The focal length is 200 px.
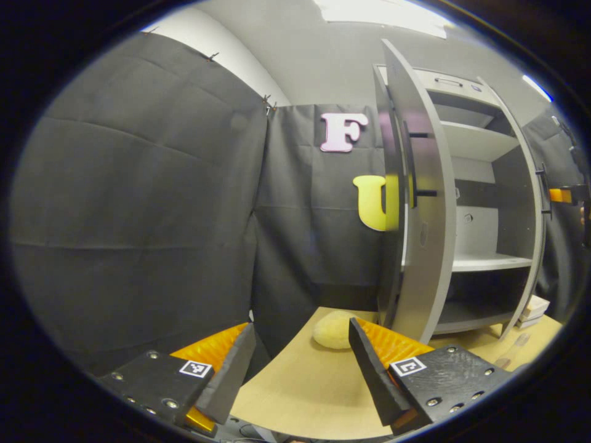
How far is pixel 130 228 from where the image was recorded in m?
0.479

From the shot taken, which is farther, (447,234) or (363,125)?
(363,125)

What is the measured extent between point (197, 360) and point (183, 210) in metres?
0.734

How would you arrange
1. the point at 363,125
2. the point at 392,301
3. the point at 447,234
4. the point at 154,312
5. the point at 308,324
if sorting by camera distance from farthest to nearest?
1. the point at 363,125
2. the point at 308,324
3. the point at 154,312
4. the point at 392,301
5. the point at 447,234

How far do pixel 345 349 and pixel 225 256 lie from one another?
2.236 ft

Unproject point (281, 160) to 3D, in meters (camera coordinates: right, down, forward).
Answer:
(-0.088, -0.419, 1.131)

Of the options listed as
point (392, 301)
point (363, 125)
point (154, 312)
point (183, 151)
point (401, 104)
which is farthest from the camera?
point (363, 125)

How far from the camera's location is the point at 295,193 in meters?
1.071

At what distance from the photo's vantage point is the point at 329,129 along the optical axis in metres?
1.126

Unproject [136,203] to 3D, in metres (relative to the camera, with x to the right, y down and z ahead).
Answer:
(-0.534, -0.073, 0.502)

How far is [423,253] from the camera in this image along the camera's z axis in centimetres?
28.0

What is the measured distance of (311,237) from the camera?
3.378ft

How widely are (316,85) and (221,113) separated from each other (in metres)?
2.403

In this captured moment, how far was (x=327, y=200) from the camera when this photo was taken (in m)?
1.030

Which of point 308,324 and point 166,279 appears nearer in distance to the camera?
point 166,279

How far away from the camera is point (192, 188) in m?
0.725

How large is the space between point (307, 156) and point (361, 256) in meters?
0.715

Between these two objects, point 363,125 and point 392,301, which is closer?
point 392,301

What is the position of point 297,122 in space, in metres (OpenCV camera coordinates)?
(0.007, -0.767, 1.191)

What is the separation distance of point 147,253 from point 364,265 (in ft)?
3.200

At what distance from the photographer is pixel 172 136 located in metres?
0.609

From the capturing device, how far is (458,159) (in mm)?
603

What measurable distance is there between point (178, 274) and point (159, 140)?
591 millimetres
